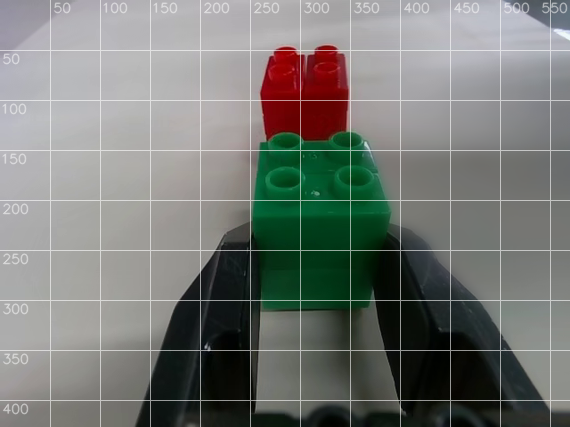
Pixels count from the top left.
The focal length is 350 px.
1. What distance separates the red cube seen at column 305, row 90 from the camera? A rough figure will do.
approximately 13 centimetres
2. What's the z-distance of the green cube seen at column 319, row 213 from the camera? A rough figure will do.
approximately 8 centimetres
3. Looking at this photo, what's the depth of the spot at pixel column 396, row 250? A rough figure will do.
approximately 8 centimetres
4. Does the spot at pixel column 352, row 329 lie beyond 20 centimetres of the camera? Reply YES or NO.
NO
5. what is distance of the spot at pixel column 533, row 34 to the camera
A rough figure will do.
approximately 23 centimetres
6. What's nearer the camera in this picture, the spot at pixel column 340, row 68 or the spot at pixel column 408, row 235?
the spot at pixel column 408, row 235
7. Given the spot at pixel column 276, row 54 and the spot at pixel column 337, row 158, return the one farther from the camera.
the spot at pixel column 276, row 54
